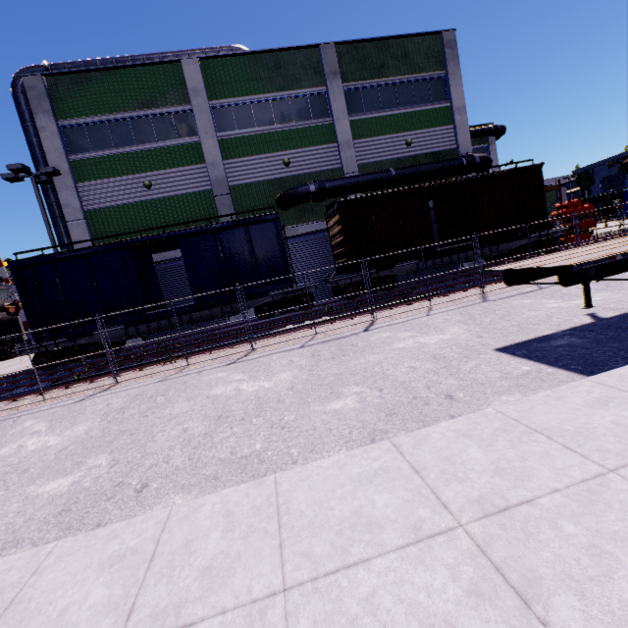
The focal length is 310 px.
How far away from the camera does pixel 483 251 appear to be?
1630cm

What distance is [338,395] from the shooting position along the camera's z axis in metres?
5.99

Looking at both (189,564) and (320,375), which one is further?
(320,375)

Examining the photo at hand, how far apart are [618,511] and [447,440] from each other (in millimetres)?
1282

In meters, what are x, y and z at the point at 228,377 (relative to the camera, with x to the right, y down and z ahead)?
(-2.22, 1.63, 8.10)

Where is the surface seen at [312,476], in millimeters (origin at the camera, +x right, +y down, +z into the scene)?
(-14, 1570, 3035)

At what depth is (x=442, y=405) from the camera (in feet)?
15.7

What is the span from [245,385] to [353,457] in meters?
4.88

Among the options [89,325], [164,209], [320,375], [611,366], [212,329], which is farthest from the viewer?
[164,209]

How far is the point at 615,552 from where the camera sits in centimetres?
179

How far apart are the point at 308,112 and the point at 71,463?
67.5ft

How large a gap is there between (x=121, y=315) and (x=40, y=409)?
18.5ft

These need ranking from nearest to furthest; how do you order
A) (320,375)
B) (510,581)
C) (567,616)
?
(567,616), (510,581), (320,375)

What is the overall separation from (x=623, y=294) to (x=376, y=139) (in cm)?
1603

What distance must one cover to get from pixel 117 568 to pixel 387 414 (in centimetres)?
363

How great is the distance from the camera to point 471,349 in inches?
272

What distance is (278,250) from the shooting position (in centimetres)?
1440

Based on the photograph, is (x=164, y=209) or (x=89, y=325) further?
(x=164, y=209)

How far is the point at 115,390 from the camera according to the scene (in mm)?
8969

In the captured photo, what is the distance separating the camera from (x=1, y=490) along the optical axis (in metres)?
5.14

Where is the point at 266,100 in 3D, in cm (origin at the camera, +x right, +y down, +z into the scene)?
(-282, -1263, 1858)

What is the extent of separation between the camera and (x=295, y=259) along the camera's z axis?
19.9m
